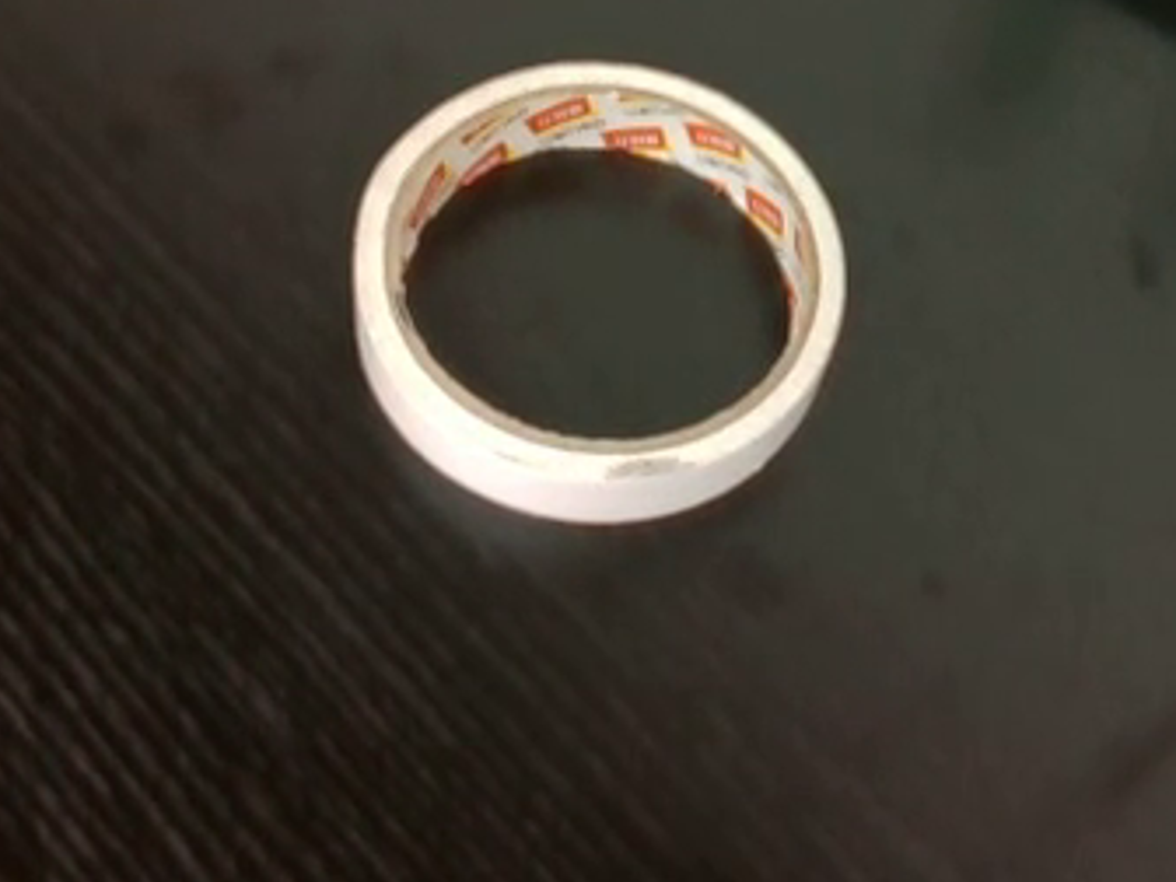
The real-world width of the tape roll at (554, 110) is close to 8 centimetres.
